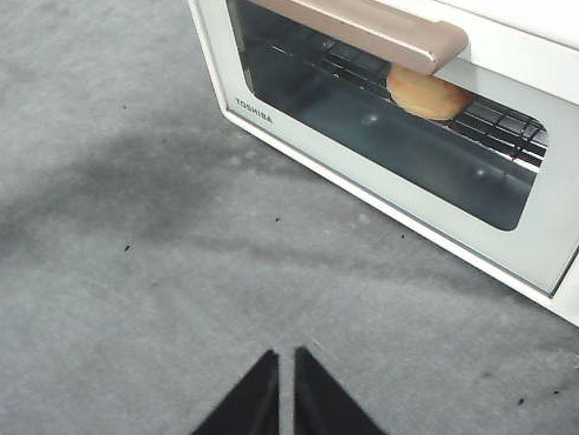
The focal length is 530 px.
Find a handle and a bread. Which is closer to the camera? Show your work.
Handle: at (413, 41), depth ≈ 22.9 cm
Bread: at (428, 96), depth ≈ 31.4 cm
Depths: 22.9 < 31.4
Closer: handle
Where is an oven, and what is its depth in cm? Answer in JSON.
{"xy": [338, 61], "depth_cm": 47.4}
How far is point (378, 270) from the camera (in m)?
0.38
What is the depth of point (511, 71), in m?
0.23
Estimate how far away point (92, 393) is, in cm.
35.6
